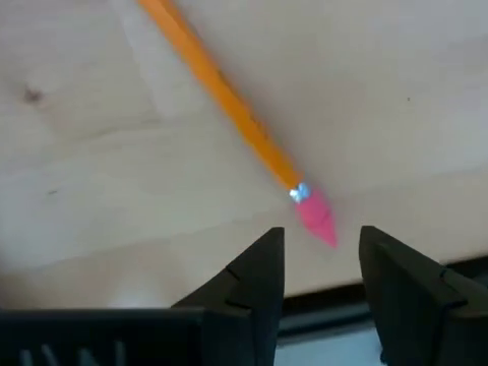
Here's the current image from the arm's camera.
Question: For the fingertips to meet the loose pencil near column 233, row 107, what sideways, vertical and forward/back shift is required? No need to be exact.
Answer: 3 centimetres to the left, 4 centimetres up and 2 centimetres forward

